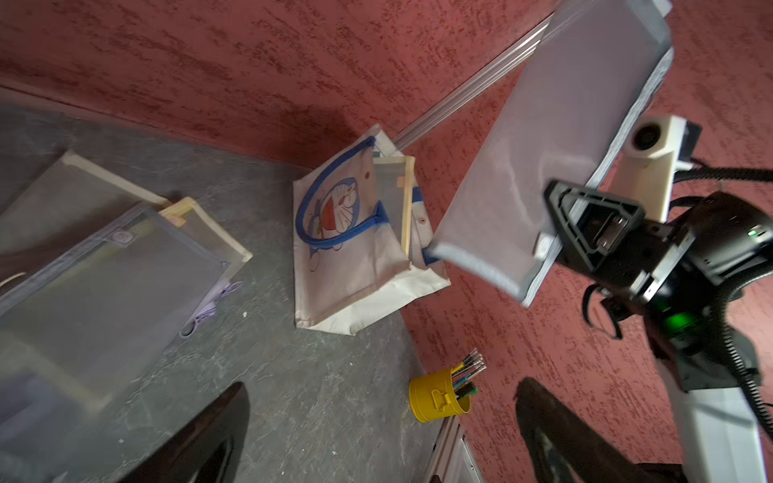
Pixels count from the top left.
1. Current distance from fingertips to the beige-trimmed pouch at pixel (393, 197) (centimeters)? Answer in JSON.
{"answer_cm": 44.2}
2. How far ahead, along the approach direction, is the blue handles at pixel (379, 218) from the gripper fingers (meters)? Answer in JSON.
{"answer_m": 0.307}
